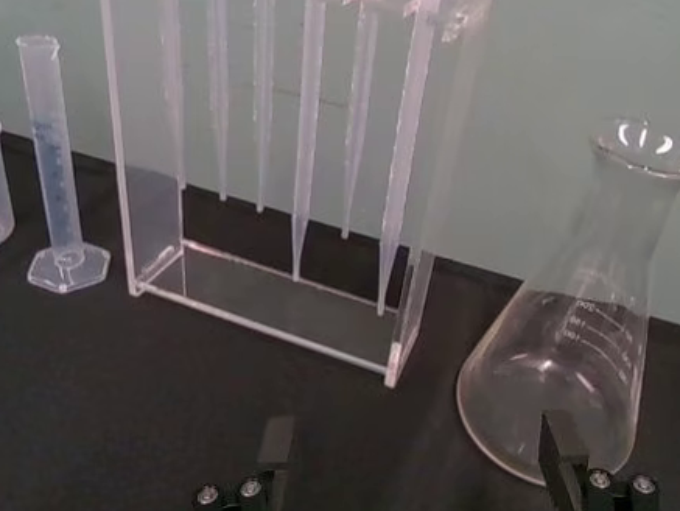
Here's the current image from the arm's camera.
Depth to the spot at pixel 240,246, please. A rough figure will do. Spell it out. thirty-nine centimetres
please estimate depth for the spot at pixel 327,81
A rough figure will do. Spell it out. sixty-five centimetres
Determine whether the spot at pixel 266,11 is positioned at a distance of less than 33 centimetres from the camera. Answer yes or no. yes
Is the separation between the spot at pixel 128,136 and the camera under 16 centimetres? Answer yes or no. no
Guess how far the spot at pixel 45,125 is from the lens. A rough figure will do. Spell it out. thirty centimetres
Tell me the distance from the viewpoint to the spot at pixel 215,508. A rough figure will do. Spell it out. fifteen centimetres
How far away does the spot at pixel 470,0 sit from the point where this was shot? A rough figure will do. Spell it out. twenty-two centimetres
